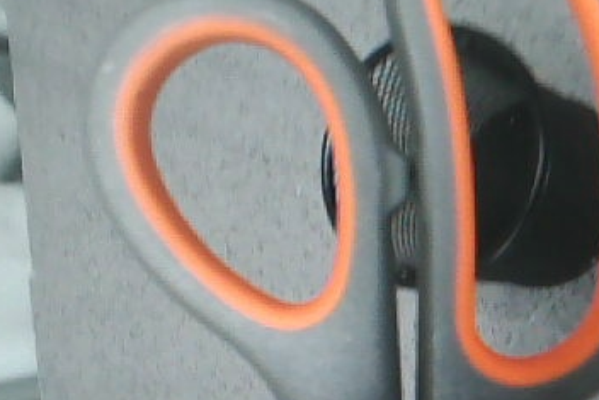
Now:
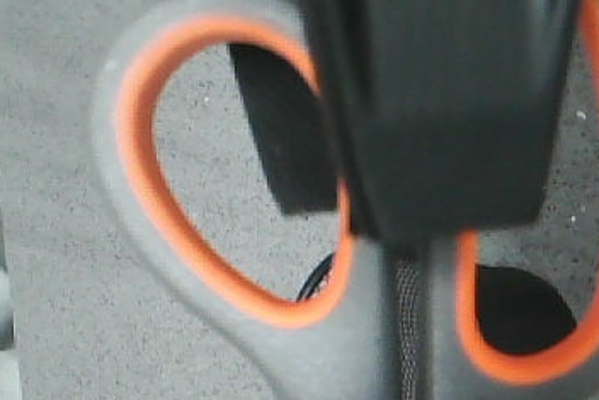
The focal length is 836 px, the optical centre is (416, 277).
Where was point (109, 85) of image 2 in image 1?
moved
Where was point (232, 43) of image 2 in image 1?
moved
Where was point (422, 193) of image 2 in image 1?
moved
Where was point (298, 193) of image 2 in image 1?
moved
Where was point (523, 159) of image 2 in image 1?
moved
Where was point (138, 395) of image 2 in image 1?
hidden
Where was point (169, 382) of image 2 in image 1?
hidden
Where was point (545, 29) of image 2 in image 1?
moved
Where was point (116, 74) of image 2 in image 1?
moved
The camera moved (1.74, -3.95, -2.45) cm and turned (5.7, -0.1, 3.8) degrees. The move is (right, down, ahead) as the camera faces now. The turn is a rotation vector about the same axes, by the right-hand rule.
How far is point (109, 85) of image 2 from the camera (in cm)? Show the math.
Same point in image 1: it moved, so can't triangulate
Depth by eye ≈ 11.8 cm
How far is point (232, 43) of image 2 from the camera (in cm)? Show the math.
Same point in image 1: it moved, so can't triangulate
Depth by eye ≈ 12.4 cm
